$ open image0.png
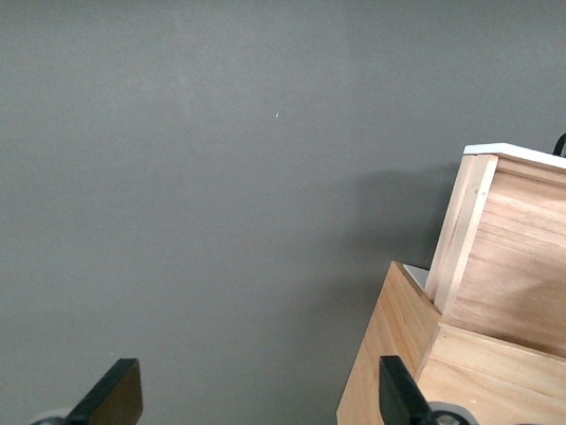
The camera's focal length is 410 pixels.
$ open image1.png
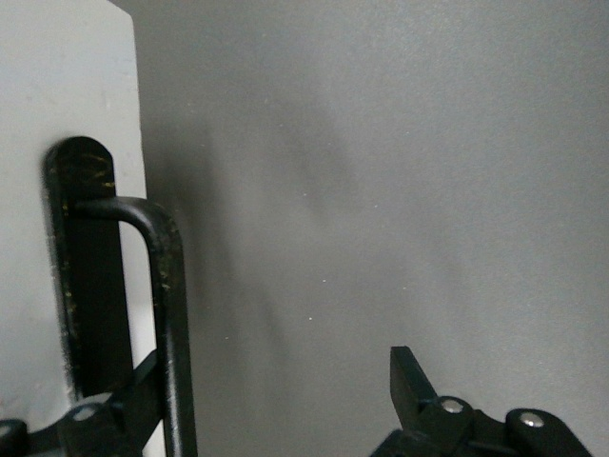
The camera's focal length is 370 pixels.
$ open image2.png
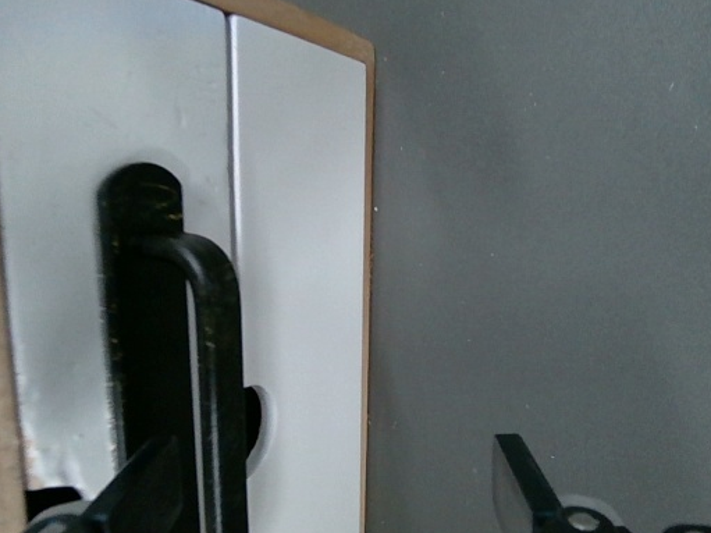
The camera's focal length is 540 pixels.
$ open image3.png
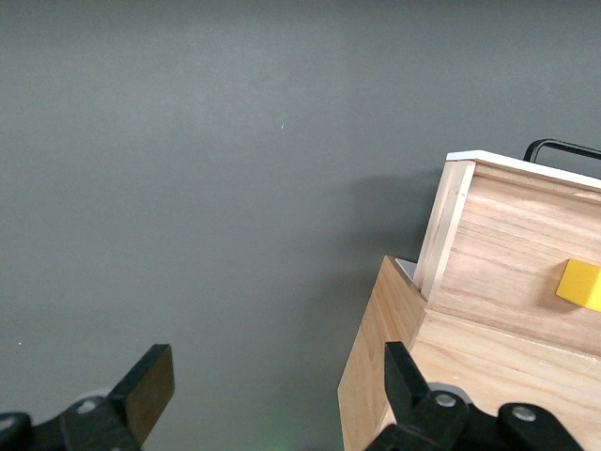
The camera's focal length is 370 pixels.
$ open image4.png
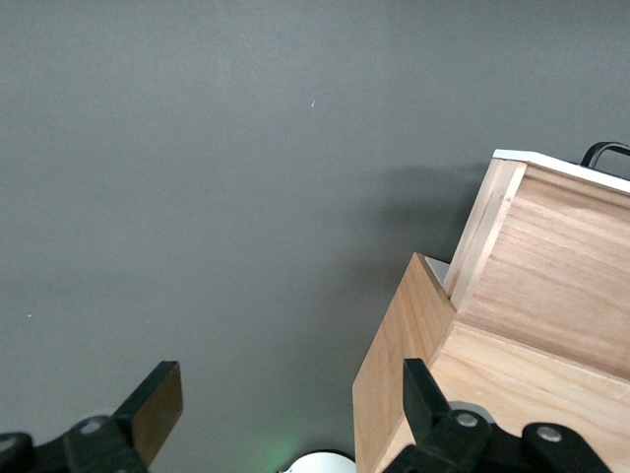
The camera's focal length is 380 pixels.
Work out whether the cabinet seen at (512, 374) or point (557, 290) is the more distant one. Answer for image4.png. point (557, 290)
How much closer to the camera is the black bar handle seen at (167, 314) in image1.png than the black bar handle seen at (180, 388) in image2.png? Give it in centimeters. 6
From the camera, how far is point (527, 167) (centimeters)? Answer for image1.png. 24
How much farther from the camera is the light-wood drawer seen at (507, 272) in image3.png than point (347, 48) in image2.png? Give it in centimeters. 19
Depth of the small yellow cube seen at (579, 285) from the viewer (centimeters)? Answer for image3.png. 42
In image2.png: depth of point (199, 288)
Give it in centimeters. 15
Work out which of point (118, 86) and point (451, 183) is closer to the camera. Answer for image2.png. point (118, 86)
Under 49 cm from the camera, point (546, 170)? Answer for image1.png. Yep
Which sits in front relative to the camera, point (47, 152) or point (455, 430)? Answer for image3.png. point (455, 430)
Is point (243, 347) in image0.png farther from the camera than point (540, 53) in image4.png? Yep
